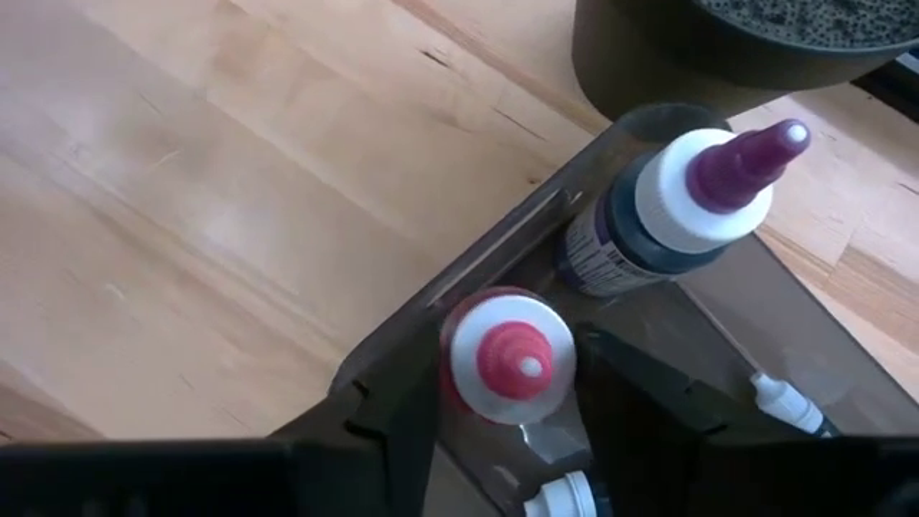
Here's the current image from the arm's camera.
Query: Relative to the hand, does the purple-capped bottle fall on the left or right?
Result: right
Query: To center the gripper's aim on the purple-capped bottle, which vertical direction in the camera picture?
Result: up
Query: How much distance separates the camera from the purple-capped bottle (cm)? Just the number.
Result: 10.1
